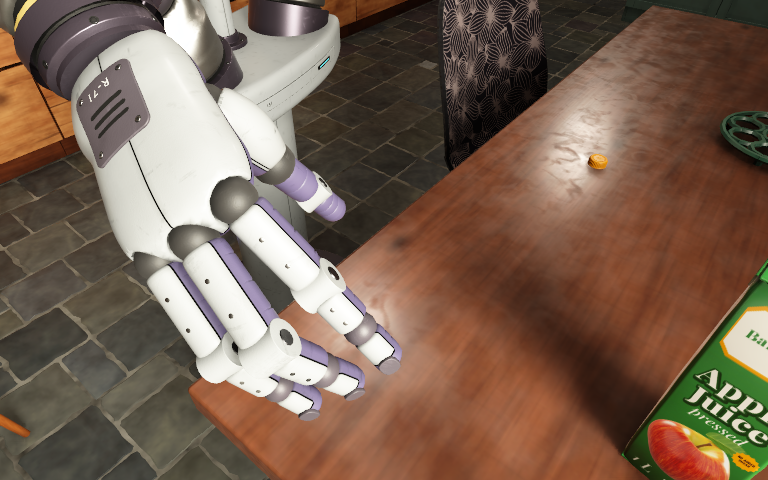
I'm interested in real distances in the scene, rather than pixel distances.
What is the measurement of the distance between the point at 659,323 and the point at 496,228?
211 millimetres

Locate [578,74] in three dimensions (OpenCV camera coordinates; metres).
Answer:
(0.390, -0.332, 0.975)

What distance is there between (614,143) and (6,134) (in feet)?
6.763

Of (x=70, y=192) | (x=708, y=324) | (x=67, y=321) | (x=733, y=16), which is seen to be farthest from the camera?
(x=733, y=16)

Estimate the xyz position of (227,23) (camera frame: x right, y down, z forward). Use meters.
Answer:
(-0.278, -0.385, 0.864)

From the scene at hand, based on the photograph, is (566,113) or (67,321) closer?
(566,113)

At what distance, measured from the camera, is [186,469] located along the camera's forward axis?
1126mm

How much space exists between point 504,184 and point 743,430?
43.9cm

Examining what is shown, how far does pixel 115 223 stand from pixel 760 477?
1.670 feet

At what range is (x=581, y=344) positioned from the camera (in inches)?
19.52

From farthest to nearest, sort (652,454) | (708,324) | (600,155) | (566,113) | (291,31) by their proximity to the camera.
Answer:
(291,31)
(566,113)
(600,155)
(708,324)
(652,454)

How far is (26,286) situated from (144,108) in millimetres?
1695

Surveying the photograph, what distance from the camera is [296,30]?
36.69 inches

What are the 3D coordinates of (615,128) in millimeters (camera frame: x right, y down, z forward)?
(390, -188, 819)

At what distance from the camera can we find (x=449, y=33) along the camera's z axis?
107.3 centimetres

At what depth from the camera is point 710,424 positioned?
32.8cm

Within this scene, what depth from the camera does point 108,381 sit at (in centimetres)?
129.0

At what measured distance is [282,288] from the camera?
122.7cm

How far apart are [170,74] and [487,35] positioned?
1.141 meters

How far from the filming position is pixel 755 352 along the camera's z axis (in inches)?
11.09

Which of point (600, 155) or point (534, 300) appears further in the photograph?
point (600, 155)

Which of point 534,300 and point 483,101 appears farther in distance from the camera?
point 483,101

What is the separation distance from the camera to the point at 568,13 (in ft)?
11.533
